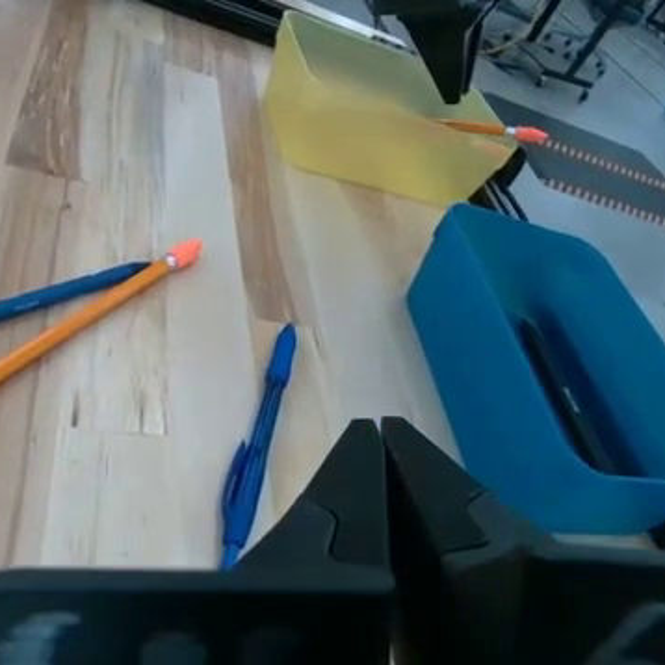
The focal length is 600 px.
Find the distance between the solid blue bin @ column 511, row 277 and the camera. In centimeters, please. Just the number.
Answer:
40.6
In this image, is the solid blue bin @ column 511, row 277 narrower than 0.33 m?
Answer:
yes
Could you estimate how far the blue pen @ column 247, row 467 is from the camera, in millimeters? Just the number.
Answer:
250
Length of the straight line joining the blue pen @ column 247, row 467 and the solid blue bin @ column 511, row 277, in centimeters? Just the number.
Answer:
24.6
